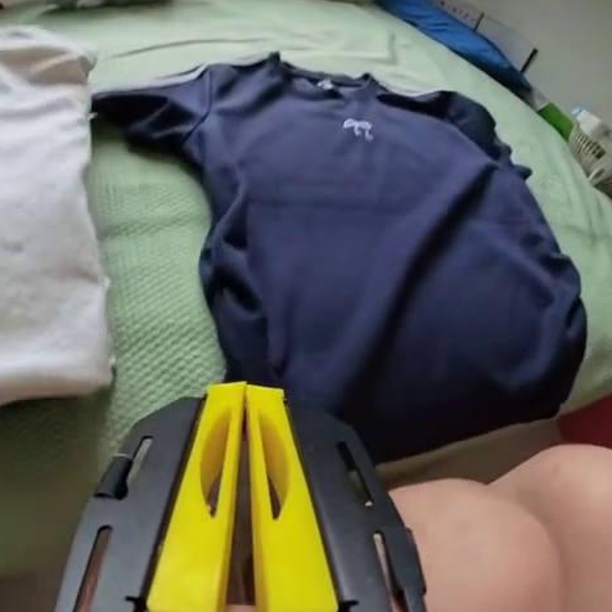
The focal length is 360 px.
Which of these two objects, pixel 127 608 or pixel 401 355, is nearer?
pixel 127 608

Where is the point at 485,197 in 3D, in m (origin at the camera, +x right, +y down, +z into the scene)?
(0.229, -0.148, 0.444)

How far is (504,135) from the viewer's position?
66.4 cm

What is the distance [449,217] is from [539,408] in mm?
229

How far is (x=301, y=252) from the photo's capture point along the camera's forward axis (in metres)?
0.319

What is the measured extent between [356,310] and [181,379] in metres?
0.149

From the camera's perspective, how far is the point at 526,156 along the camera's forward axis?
25.20 inches

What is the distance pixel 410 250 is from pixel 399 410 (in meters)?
0.156

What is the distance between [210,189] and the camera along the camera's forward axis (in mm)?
324

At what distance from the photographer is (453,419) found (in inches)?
12.15

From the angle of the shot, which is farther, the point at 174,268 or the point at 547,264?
the point at 547,264

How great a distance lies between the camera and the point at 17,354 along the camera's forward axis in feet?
0.482

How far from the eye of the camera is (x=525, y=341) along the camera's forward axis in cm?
34.8

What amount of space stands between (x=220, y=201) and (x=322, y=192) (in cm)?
10.7

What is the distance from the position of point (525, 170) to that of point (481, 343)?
388 mm

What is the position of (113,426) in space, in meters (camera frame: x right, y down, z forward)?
(-0.128, 0.075, 0.208)

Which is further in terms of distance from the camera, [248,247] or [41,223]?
[248,247]

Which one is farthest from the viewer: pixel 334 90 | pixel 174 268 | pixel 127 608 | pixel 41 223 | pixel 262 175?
pixel 334 90

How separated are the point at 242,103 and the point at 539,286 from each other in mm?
412

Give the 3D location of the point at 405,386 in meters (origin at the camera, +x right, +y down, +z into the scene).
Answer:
(0.083, 0.062, 0.290)

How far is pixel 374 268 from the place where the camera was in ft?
1.083

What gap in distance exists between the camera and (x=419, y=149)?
0.464 metres

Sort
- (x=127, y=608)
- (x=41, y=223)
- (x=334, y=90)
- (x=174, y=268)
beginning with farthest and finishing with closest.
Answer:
(x=334, y=90), (x=174, y=268), (x=41, y=223), (x=127, y=608)
